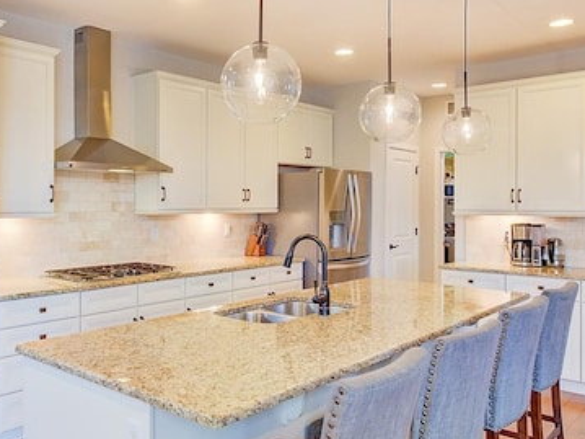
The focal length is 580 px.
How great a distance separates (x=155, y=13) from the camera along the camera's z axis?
3.79m

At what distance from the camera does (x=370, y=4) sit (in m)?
3.71

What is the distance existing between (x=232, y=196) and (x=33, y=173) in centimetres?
179

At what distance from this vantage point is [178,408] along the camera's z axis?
4.73 ft

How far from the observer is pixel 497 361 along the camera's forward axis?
94.8 inches

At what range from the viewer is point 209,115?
4.73 metres

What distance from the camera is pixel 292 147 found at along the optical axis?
18.3 ft

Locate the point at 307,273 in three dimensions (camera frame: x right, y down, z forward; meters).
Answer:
(0.12, 0.48, 5.25)

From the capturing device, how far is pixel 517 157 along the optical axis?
495 centimetres

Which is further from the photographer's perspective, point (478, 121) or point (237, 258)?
point (237, 258)

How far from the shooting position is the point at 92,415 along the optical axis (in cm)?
173

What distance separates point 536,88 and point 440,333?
125 inches

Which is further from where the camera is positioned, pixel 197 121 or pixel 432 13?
pixel 197 121

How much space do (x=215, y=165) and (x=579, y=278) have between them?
2860mm

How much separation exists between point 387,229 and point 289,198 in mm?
1276

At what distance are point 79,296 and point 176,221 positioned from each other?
1.51 metres

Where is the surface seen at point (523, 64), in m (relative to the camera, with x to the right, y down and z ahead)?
(1.97, -1.33, 5.21)

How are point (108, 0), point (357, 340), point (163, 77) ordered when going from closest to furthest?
point (357, 340) → point (108, 0) → point (163, 77)

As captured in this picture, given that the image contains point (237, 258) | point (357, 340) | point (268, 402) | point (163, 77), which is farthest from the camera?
point (237, 258)

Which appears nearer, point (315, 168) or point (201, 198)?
point (201, 198)

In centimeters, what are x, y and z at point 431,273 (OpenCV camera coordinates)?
(160, 63, 700)

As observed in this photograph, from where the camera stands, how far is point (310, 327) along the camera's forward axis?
7.78ft

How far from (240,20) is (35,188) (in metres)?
1.78
